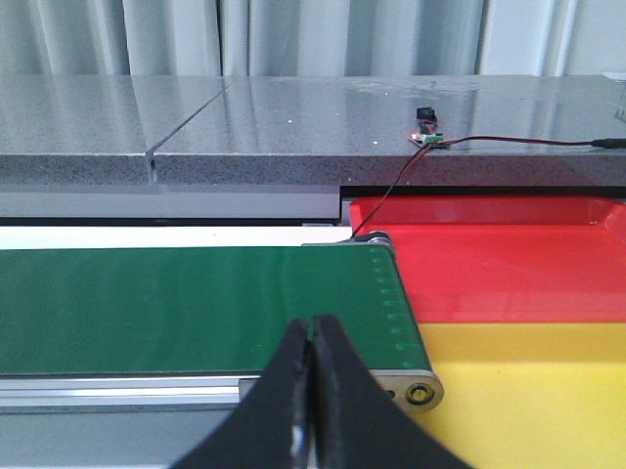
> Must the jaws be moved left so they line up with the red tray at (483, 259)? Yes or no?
No.
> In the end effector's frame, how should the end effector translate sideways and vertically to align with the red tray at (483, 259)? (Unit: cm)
Right by 18.1 centimetres and down by 14.8 centimetres.
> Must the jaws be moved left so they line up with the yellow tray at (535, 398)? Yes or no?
No.
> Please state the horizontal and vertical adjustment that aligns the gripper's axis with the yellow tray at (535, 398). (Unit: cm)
Right by 15.3 centimetres and down by 16.2 centimetres.
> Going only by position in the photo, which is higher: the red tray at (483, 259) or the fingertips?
The red tray at (483, 259).
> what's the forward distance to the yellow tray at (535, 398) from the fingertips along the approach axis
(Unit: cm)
Approximately 17.7 centimetres.
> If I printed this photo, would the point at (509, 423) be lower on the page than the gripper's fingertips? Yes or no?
Yes.
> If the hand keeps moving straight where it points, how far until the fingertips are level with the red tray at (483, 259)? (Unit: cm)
Approximately 37.7 centimetres.
